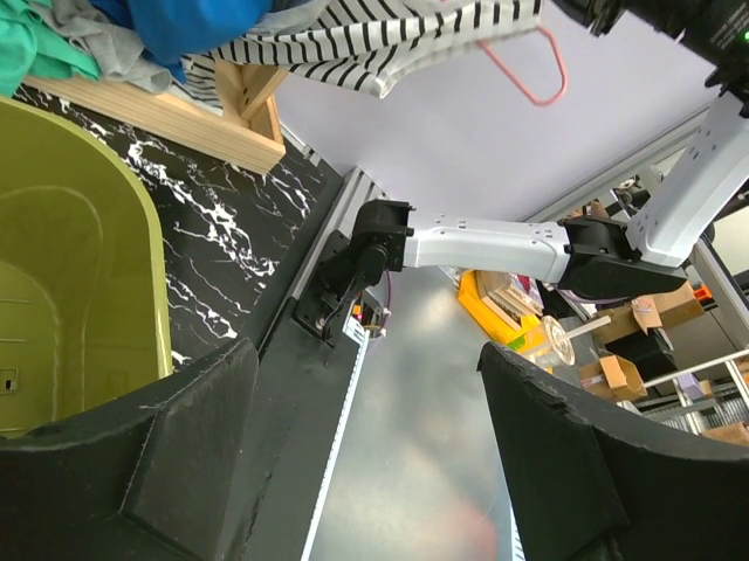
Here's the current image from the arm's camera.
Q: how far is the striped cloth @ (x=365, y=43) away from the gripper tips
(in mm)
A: Something like 384 millimeters.
